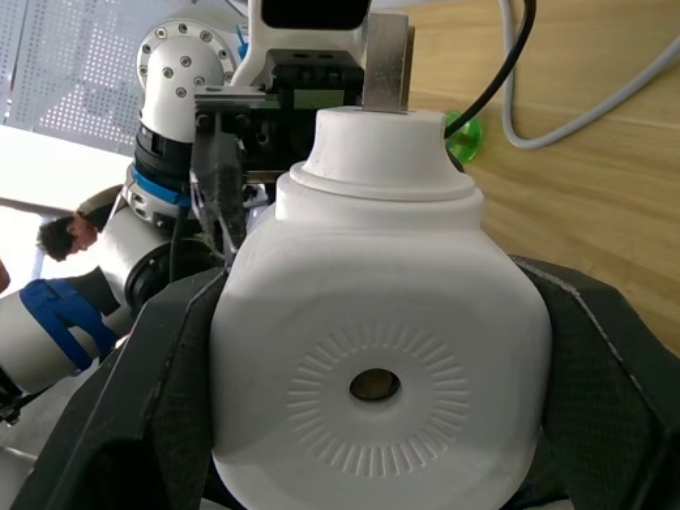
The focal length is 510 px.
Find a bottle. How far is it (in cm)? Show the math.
Pixel: (381, 339)
Opposite edges: (214, 316), (550, 330)
Apparent span = sqrt((550 - 214)^2 + (330 - 316)^2) = 336 px
Actual span: about 5.4 cm
Distance from the camera = focal length * actual span / apparent span = 510 * 5.4 / 336 = 8.2 cm
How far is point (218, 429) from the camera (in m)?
0.09
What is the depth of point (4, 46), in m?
1.29
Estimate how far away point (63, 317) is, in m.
0.32
